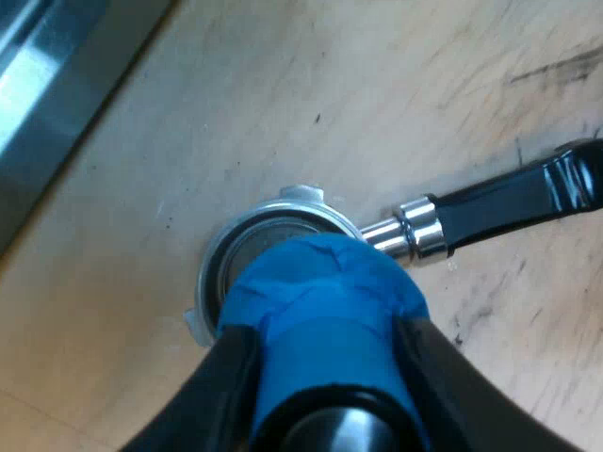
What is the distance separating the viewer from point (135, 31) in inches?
7.63

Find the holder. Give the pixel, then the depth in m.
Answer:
[415, 229], 0.205 m

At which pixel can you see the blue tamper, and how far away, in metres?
(320, 282), 0.123 metres

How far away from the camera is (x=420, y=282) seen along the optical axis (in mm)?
229

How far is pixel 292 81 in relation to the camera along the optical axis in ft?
0.757

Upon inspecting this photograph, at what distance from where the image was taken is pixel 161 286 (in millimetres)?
217

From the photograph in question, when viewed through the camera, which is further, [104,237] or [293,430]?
[104,237]

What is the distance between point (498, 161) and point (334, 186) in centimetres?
7.0

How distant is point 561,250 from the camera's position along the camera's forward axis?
0.236 metres

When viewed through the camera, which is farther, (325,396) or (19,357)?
(19,357)

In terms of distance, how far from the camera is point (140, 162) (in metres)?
0.221

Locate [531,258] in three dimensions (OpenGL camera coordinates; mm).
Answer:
(91, -8, -235)

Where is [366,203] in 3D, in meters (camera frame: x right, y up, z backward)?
(0.023, 0.015, -0.229)

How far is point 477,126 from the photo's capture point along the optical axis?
0.779 ft

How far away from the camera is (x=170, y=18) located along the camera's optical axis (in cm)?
22.8

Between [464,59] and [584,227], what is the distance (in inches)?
3.37

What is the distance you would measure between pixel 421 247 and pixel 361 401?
13.3cm

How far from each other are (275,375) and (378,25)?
0.187 meters

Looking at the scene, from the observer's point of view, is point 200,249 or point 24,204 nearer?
point 24,204
